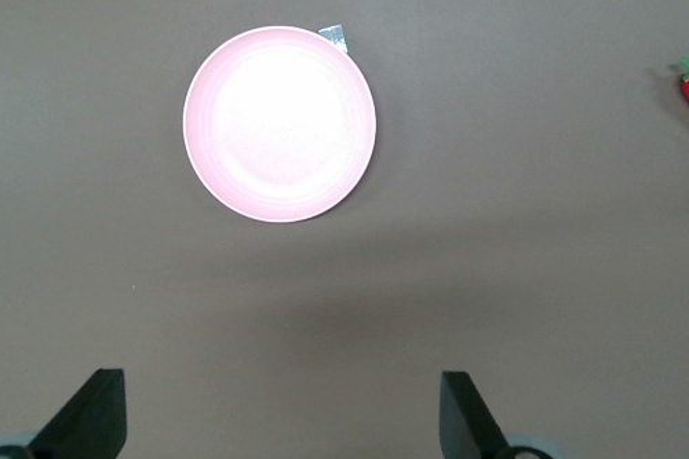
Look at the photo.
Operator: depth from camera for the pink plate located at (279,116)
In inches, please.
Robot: It's about 21.8 inches away.
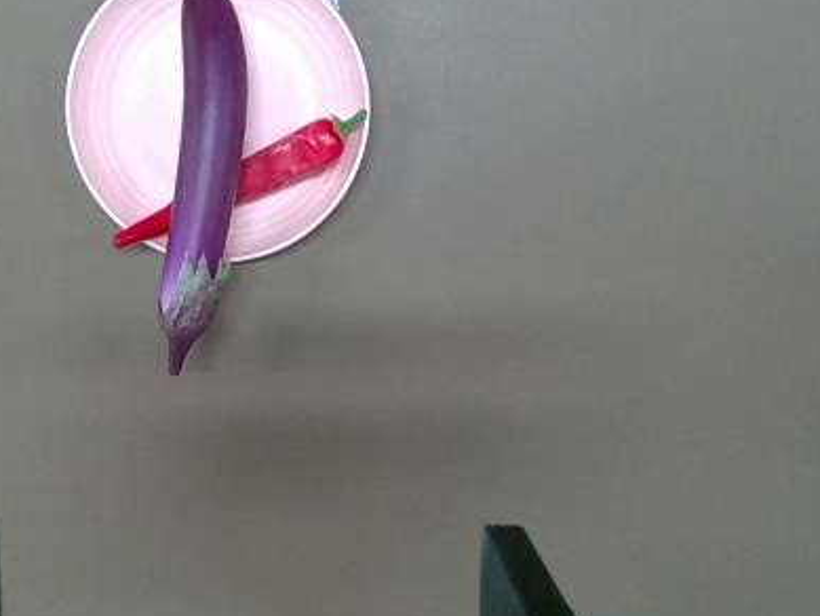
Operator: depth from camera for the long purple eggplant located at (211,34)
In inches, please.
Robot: It's about 19.7 inches away.
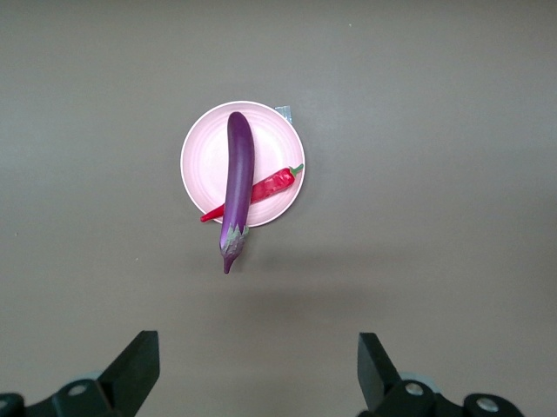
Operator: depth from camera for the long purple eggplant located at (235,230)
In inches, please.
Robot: It's about 19.6 inches away.
